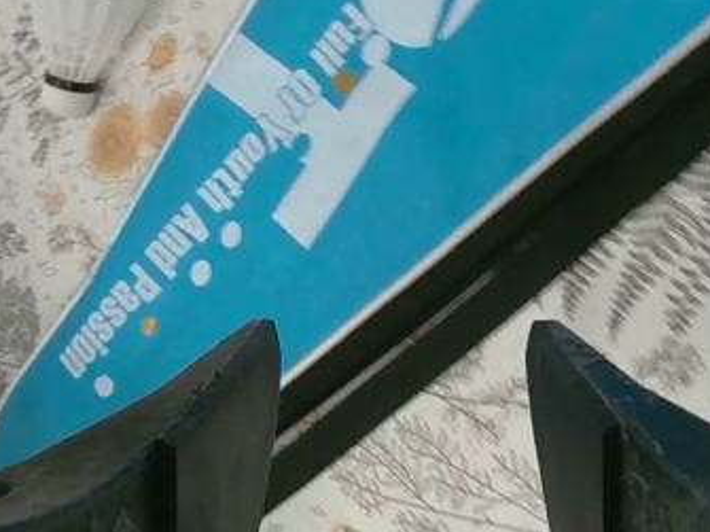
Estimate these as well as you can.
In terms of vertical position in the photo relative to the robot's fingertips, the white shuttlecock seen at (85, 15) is further up.
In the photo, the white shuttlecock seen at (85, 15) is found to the left of the gripper.
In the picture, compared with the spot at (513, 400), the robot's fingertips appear higher.
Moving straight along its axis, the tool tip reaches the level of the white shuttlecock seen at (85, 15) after 0.266 m.
